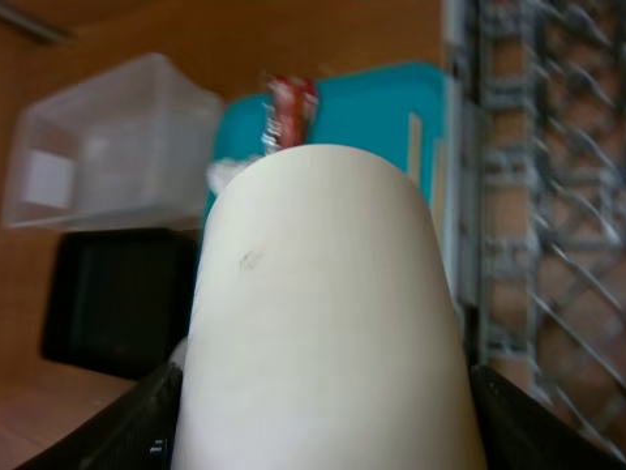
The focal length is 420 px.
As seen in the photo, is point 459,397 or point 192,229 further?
point 192,229

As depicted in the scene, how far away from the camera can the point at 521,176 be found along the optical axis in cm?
34.6

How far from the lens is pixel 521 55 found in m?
0.365

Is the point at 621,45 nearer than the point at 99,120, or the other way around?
the point at 621,45

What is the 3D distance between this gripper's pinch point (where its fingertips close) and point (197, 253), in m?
0.467

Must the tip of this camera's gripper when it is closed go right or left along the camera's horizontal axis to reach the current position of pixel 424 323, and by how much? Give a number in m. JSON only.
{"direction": "right", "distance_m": 0.019}

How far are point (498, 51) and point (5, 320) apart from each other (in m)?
0.882

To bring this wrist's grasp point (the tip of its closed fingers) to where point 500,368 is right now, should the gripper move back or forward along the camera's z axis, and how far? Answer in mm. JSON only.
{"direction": "forward", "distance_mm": 238}

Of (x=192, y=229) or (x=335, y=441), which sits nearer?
(x=335, y=441)

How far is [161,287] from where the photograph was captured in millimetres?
565

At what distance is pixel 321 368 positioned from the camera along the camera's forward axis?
71 millimetres

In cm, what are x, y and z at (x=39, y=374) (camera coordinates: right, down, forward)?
(-43.9, 22.3, 68.8)

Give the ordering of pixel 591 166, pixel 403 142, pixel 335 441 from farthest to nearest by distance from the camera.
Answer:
pixel 403 142, pixel 591 166, pixel 335 441

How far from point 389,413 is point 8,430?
87.2 centimetres

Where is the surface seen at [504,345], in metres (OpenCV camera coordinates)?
(0.153, 0.088, 0.334)

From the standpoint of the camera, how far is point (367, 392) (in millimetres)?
69

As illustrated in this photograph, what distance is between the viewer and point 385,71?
1.405 feet

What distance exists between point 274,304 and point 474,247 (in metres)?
0.271

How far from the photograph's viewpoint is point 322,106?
479 mm

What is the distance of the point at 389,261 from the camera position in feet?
0.278

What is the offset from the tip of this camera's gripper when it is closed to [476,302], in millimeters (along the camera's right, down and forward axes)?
(128, 19, 238)

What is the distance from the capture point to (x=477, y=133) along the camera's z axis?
343mm

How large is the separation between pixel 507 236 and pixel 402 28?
0.834 ft

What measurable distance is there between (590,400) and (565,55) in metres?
0.274

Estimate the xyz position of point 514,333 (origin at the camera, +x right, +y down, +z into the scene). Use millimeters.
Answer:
(161, 78, 332)

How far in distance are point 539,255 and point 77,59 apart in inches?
34.10

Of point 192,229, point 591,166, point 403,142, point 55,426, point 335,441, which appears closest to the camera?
point 335,441
